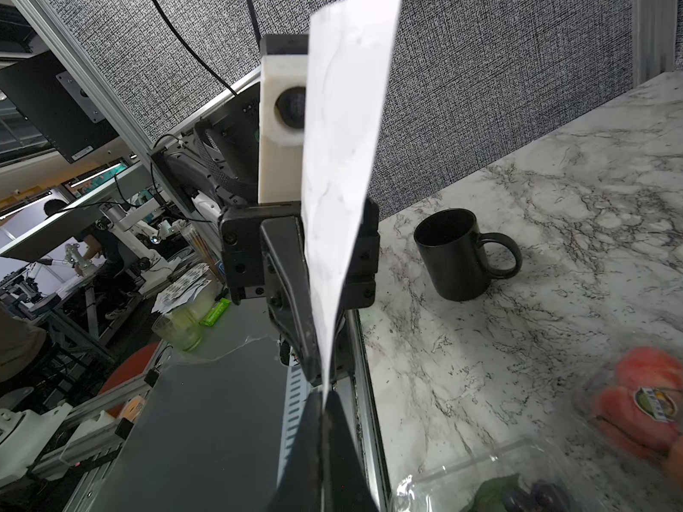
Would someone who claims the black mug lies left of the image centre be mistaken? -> yes
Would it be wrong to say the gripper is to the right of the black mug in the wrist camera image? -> yes
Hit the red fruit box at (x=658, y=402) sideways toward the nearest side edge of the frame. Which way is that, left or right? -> right
